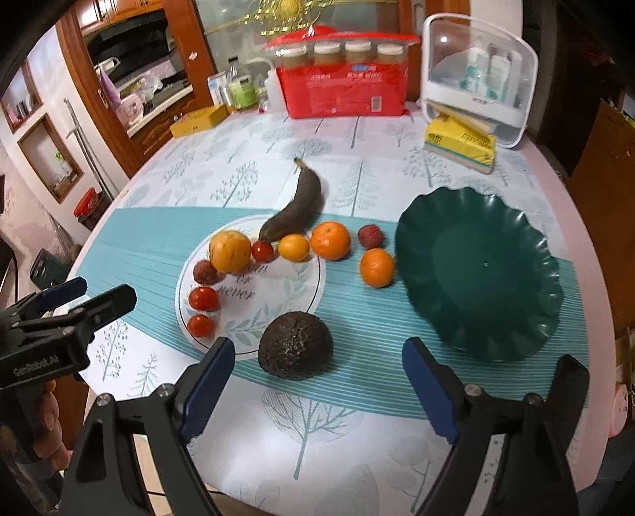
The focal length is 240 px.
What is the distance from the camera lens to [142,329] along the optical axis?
26.6cm

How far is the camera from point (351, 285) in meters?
0.26

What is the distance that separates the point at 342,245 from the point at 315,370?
0.440 feet

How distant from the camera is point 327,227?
26.4 cm

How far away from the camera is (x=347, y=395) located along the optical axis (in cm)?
20.4

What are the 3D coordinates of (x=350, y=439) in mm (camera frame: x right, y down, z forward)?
(29, 151, 181)

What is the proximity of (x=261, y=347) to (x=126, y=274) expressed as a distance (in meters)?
0.32

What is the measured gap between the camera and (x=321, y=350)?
18.8 cm

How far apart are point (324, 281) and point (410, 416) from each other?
0.17 meters

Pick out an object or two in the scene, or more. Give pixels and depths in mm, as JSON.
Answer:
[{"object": "yellow-orange grapefruit", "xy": [230, 251], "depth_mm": 254}, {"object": "yellow box", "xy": [198, 120], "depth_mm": 556}, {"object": "white printed plate", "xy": [277, 293], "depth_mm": 269}, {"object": "blackened banana", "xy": [298, 206], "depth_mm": 292}, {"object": "dark red fruit", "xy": [205, 272], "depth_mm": 269}, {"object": "yellow tissue pack", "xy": [460, 143], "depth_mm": 325}]

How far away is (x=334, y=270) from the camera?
0.28 metres

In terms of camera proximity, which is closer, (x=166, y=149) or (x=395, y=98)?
(x=395, y=98)

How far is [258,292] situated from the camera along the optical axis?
0.27m

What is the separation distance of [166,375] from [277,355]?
0.544 feet

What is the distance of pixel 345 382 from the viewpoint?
0.21 metres

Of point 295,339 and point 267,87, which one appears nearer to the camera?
point 295,339

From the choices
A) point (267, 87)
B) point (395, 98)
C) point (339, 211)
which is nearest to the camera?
point (339, 211)

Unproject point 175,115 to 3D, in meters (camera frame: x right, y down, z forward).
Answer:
(-1.006, -1.108, 1.220)
